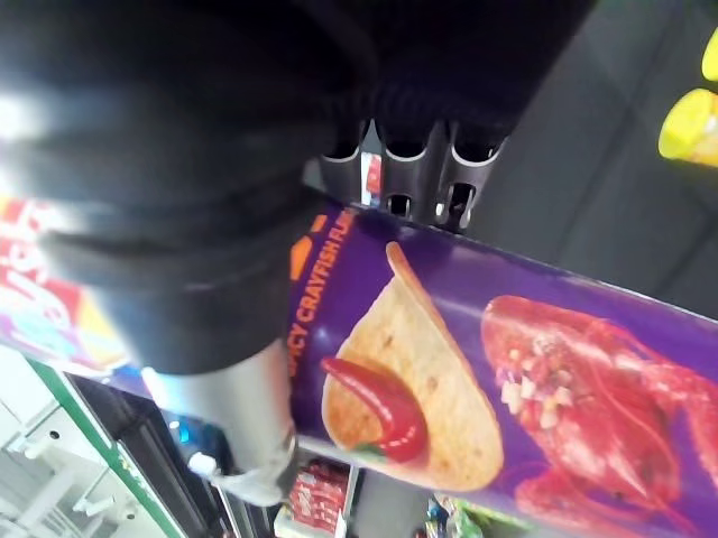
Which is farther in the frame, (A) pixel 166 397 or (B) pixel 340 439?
(B) pixel 340 439

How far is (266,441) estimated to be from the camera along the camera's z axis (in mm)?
73

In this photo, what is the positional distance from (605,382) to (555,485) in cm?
2.7

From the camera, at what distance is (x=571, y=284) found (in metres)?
0.09

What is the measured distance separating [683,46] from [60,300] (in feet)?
1.89

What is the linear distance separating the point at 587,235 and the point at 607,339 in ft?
1.66

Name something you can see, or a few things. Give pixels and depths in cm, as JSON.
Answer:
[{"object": "can", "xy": [506, 381], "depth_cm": 8.0}]

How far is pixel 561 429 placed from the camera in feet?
0.26

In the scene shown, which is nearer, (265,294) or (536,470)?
(265,294)

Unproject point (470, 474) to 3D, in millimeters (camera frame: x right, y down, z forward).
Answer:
(30, 47, 83)

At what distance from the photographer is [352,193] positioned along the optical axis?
0.12 meters

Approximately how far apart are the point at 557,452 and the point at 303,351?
6.4 centimetres

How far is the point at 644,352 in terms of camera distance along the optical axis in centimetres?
8.1

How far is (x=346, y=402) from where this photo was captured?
0.272ft

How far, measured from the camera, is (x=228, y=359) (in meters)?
0.06

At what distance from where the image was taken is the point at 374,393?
82 mm

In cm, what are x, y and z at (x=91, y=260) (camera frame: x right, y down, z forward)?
(-3.6, -0.3, 4.7)
